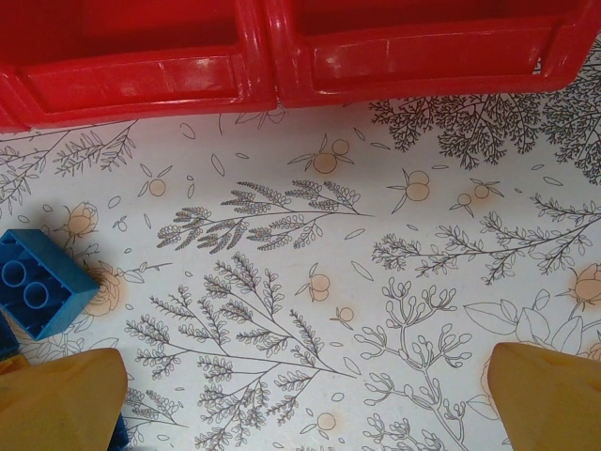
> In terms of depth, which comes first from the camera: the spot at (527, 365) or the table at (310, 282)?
The spot at (527, 365)
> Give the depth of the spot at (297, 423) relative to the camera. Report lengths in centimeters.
18.4 cm
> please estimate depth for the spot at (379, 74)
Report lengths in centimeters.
14.8 cm
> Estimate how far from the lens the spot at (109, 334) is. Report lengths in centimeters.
19.6 cm
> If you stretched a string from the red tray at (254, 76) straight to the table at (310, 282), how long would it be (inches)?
3.9 in
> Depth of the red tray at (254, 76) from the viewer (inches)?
5.8 in
